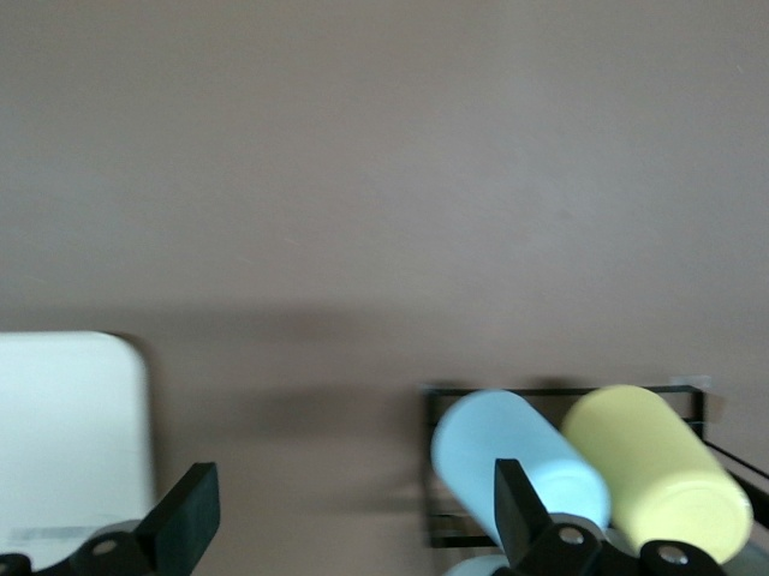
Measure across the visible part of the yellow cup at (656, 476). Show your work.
Physical span ~ 6.4 cm
Edge pixels: (612, 515), (699, 441)
Span in the image = sqrt((699 - 612)**2 + (515 - 441)**2) = 114 px
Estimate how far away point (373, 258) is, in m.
0.373
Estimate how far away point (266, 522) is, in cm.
39.0
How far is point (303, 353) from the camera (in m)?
0.379
